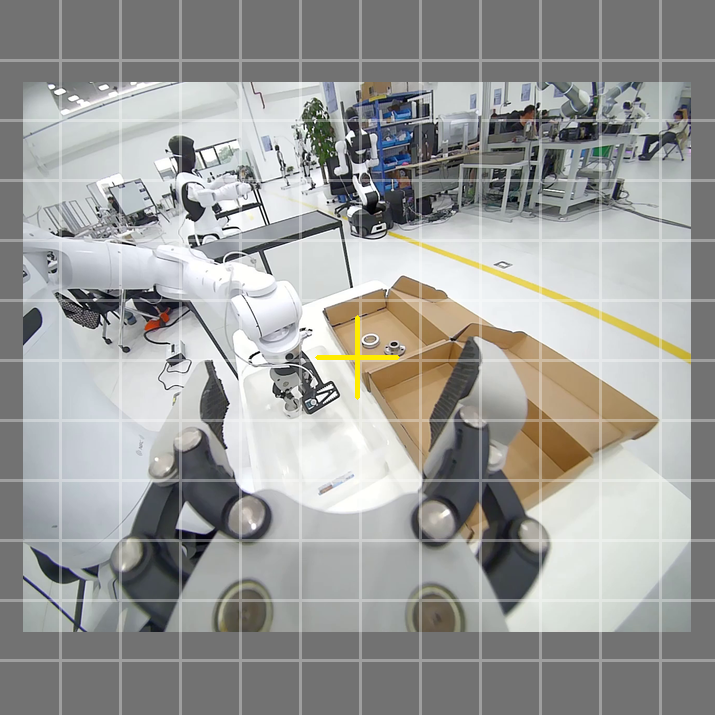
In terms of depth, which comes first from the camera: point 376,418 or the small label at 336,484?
The small label at 336,484.
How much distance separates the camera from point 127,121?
4.44m.
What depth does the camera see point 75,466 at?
0.29m.
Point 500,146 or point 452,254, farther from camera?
Point 500,146.
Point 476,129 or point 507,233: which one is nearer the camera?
Point 507,233.
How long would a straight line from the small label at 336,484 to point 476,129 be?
5.41m.
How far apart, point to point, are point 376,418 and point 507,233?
3.46m.
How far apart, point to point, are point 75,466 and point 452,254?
3.17m.
